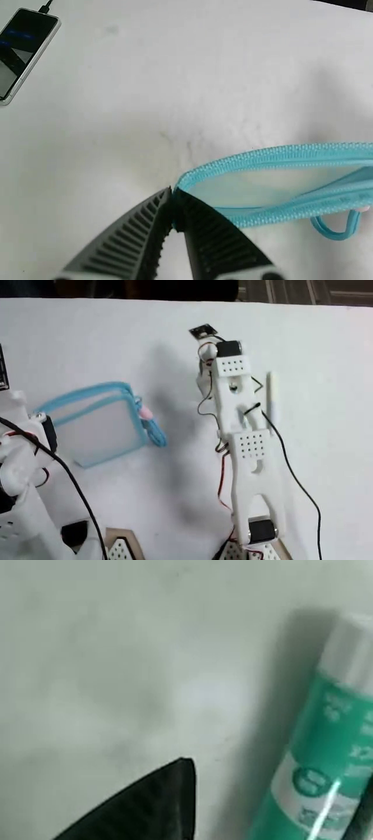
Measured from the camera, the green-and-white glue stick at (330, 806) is 0.123 m away.
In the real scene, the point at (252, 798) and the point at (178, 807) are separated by 0.031 m, point to point.
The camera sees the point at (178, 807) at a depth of 0.118 m.
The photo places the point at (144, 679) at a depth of 0.131 m.
